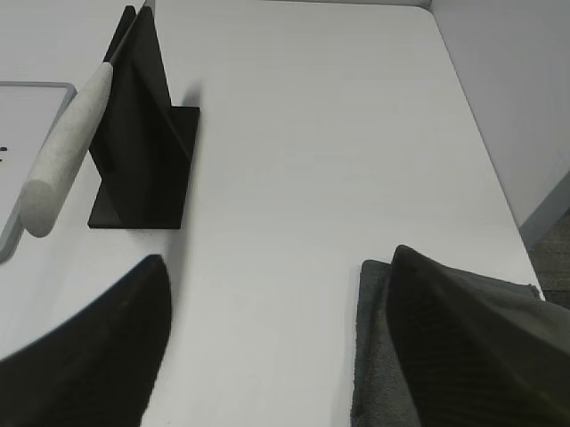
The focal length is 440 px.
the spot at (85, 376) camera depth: 7.0 centimetres.
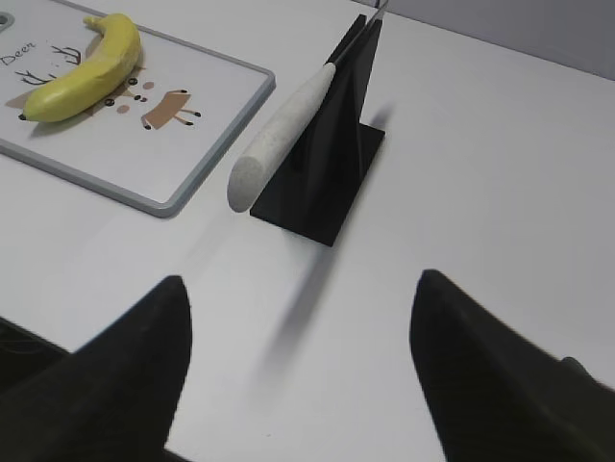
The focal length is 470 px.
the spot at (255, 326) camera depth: 34.7 centimetres.
